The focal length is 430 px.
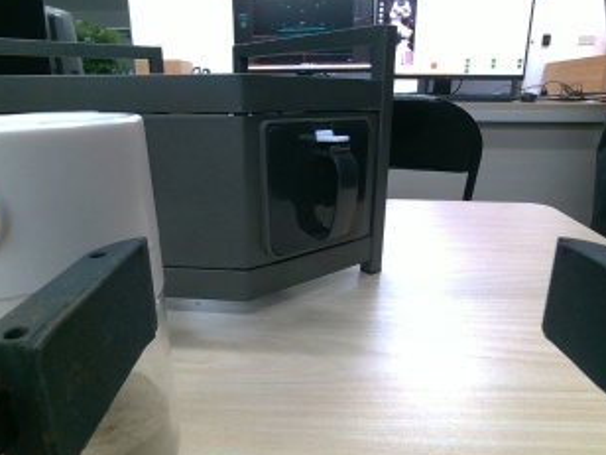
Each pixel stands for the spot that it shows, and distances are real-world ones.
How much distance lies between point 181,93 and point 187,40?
4.088 meters

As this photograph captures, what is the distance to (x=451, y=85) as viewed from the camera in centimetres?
184.3

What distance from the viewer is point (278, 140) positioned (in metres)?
0.275

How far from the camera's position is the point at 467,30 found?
169.3 centimetres

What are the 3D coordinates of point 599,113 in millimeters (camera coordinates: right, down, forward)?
(1050, -405, 1489)

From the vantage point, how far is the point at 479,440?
7.46 inches

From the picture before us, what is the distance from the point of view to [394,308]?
0.313 m

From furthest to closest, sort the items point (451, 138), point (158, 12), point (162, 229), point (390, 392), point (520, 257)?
point (158, 12) > point (451, 138) > point (520, 257) > point (162, 229) > point (390, 392)

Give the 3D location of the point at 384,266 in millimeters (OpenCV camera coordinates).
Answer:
(75, 36, 394)

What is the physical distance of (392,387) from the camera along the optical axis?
0.226m

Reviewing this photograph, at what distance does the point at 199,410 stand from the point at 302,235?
0.457 feet

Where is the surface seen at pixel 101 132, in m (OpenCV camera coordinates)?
(-0.056, -0.026, 0.119)

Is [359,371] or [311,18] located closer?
[359,371]

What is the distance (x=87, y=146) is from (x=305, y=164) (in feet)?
0.627

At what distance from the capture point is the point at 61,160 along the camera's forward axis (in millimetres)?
112

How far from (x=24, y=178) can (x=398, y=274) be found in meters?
0.311

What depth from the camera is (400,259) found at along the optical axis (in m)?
0.413

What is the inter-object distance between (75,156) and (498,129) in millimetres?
1700

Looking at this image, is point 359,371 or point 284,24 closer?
point 359,371

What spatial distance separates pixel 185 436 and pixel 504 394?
0.525 feet

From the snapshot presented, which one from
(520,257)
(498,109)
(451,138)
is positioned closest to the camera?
(520,257)

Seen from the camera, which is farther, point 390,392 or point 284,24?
point 284,24

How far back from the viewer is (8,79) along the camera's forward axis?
10.12 inches
